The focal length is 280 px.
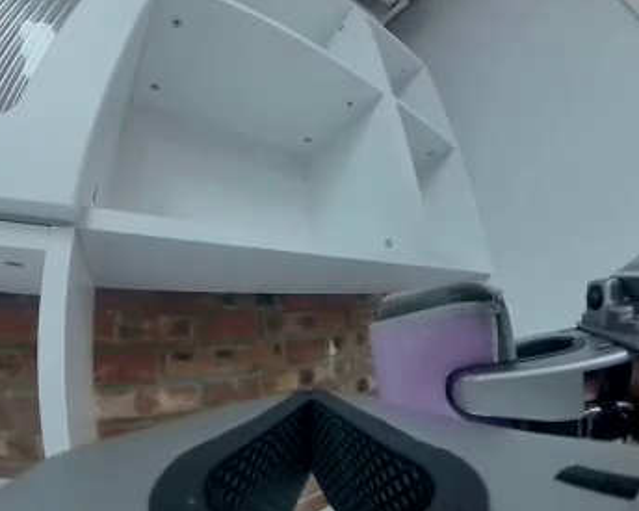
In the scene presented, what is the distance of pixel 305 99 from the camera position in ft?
1.51

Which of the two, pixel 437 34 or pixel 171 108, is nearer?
pixel 171 108

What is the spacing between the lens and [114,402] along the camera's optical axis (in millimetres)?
344

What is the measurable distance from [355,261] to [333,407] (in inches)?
8.85

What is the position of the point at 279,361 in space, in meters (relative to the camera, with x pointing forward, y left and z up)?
(0.552, 0.081, -0.218)

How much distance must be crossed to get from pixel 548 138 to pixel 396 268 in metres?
0.87

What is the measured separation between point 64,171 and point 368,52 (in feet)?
1.98

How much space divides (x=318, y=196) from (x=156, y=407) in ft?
1.65

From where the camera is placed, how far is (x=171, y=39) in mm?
305

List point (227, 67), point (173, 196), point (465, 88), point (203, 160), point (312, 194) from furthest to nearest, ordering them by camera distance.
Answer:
1. point (465, 88)
2. point (312, 194)
3. point (203, 160)
4. point (173, 196)
5. point (227, 67)

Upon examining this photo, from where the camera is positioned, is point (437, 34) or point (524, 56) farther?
point (437, 34)

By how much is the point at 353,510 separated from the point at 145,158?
0.50 metres

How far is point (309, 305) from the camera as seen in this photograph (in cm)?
63.7

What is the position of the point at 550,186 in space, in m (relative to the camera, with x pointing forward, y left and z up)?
(0.749, -0.750, 0.220)

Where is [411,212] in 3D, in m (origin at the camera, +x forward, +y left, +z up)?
(0.420, -0.142, 0.066)

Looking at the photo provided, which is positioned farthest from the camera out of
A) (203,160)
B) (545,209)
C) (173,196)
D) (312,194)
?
(545,209)

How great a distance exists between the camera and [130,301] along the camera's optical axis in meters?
0.40

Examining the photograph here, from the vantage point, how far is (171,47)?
0.32 meters

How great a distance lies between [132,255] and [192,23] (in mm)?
321

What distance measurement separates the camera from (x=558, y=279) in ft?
2.37

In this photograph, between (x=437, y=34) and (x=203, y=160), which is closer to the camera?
(x=203, y=160)

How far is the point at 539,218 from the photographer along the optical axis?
773 millimetres

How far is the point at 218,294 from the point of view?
50.4cm
